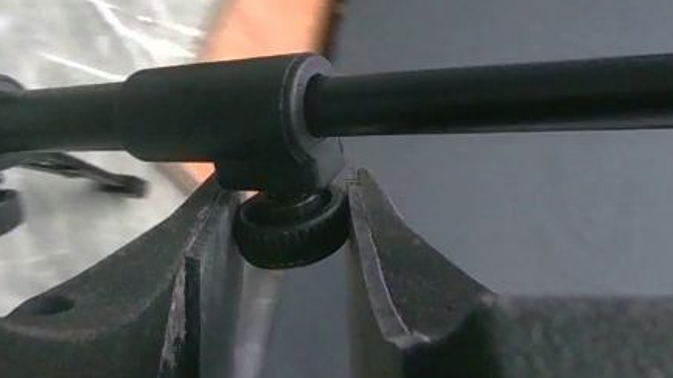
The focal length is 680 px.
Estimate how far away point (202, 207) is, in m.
0.113
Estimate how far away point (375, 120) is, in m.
0.107
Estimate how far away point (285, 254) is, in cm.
12.1
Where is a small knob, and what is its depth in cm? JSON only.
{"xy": [289, 224], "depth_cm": 12.2}
